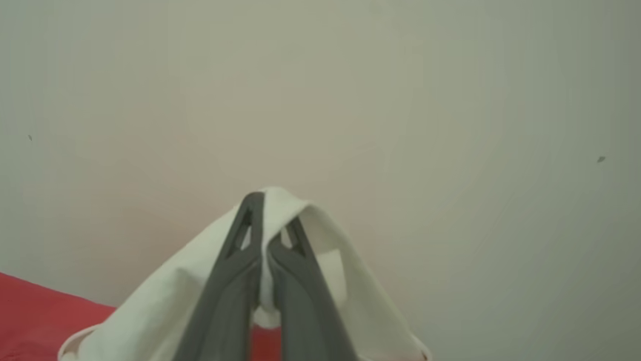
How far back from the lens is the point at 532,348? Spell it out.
Forty-five centimetres
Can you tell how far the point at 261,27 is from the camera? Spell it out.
Thirty-three centimetres
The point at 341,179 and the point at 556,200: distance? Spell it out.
Twenty-one centimetres
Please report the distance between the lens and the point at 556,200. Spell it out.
Thirty-nine centimetres
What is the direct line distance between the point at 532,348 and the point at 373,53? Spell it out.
Thirty-eight centimetres
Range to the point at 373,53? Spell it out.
Thirty-four centimetres
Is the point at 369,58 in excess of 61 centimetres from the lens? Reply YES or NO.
NO
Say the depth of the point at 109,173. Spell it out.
Thirty-nine centimetres
